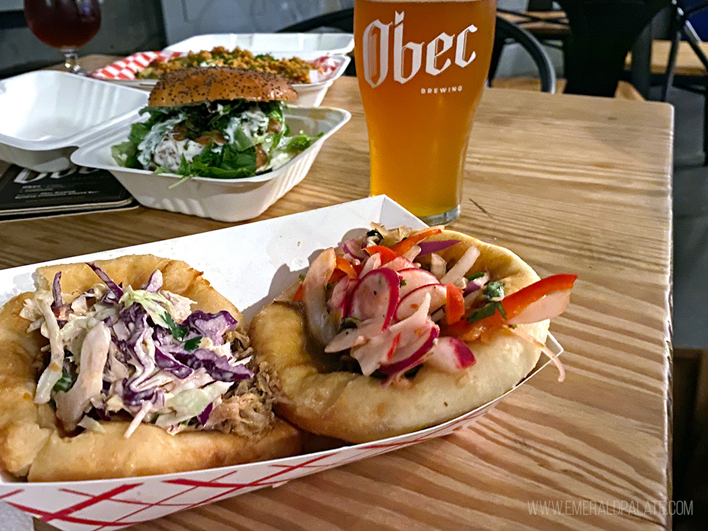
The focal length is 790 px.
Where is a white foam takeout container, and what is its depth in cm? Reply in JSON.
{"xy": [210, 187], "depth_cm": 48.6}
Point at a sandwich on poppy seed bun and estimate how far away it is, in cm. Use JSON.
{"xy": [214, 125], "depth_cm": 54.4}
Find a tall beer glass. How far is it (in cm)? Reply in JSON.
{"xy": [422, 73], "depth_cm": 45.6}
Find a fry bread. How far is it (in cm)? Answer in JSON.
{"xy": [89, 446], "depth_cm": 30.4}
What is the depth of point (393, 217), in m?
0.438
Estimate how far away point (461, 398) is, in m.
0.322
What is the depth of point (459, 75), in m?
0.459
